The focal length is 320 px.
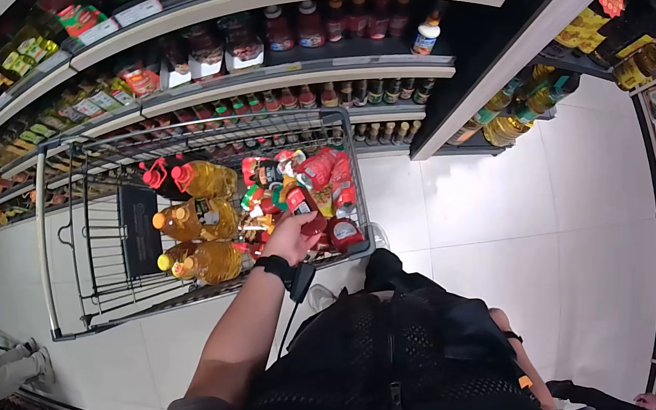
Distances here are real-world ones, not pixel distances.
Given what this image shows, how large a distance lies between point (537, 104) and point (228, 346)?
3.547ft

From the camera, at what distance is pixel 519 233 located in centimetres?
147.0

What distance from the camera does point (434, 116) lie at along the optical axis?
1.08 metres

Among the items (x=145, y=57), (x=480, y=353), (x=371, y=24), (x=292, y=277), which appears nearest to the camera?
(x=480, y=353)

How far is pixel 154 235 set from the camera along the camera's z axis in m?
0.85

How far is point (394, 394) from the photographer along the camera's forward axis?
9.02 inches

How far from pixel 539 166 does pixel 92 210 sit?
206.3 centimetres

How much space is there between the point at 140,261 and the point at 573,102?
2.47m

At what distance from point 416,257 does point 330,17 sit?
1196mm

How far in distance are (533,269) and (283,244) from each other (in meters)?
1.55

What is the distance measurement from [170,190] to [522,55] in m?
0.99

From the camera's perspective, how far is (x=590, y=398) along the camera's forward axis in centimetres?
98.8

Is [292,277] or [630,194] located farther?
[630,194]

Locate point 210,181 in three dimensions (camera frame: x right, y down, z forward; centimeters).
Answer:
(-34.8, -7.4, 89.2)

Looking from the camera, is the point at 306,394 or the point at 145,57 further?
the point at 145,57

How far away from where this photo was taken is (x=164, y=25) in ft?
1.60

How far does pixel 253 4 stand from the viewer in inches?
19.38

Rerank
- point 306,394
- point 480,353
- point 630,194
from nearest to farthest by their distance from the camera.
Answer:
point 306,394 → point 480,353 → point 630,194

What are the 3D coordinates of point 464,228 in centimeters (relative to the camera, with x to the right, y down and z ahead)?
(68.9, 11.0, 150.0)

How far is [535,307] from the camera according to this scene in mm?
1413

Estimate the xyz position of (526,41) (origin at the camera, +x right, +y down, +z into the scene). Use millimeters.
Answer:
(406, -359, 503)

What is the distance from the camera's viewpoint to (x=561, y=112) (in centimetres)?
157.4
